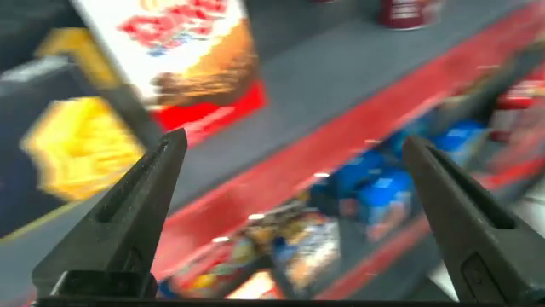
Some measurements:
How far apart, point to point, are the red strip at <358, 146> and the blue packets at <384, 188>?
12.7 inches
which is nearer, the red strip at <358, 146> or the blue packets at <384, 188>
the red strip
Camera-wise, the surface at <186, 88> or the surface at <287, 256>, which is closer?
the surface at <186, 88>
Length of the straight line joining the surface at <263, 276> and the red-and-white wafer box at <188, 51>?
16.7 inches
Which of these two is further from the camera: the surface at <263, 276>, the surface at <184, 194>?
the surface at <263, 276>
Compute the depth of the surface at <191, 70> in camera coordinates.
8.7 inches
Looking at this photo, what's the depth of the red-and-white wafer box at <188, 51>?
8.3 inches
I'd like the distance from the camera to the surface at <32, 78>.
7.0 inches
